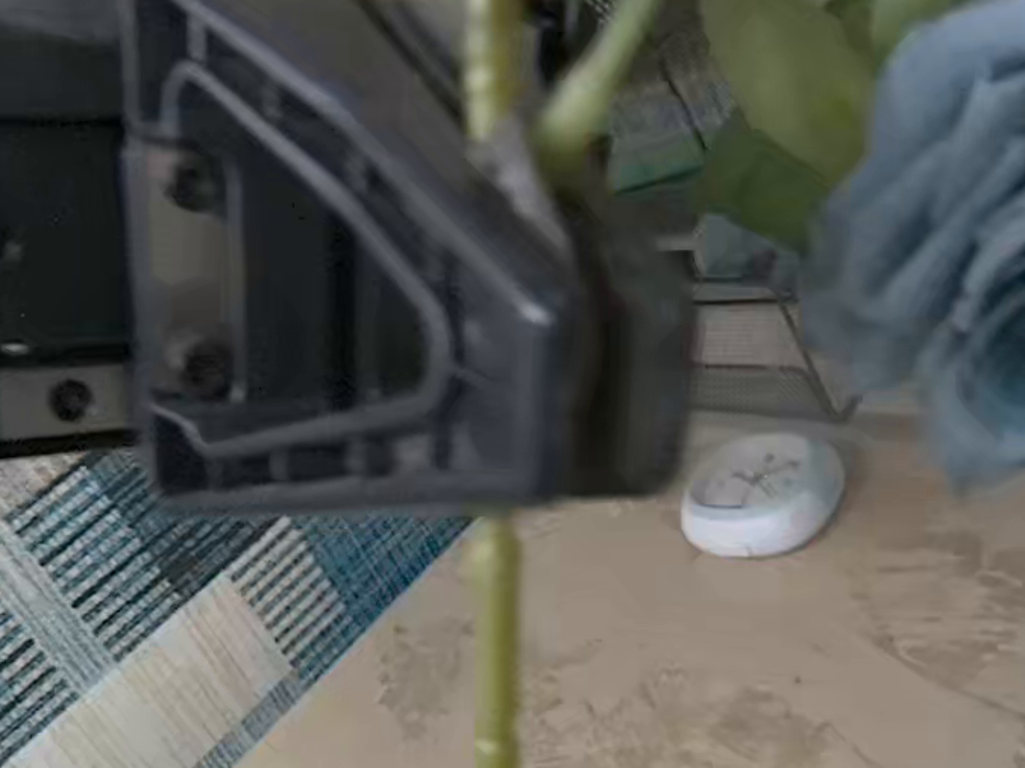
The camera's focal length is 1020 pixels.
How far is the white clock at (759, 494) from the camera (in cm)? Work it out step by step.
Physical size ≈ 10.5 cm
Edges: (684, 494), (842, 494)
Size in pixels = 842 - 684 = 158 px
Depth = focal length × physical size / size in pixels = 1020 × 10.5 / 158 = 67.8 cm
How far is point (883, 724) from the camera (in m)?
0.54
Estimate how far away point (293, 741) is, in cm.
79.7
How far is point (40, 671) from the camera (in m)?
0.79
